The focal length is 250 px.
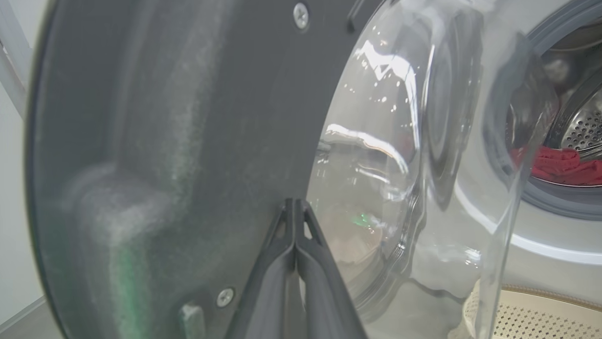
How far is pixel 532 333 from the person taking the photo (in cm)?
46.2

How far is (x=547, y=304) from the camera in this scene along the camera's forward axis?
43.0 centimetres

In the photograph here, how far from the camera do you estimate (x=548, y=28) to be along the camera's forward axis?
11.43 inches

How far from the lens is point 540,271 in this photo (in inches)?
16.87

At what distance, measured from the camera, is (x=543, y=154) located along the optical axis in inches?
16.36

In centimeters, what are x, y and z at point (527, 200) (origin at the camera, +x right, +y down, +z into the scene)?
(35.7, 5.0, 40.5)

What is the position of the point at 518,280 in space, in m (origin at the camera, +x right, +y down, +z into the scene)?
(0.385, 0.196, 0.455)

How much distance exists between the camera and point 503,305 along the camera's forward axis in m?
0.461

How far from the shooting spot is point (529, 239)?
0.421 metres

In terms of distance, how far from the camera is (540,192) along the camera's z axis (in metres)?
0.390
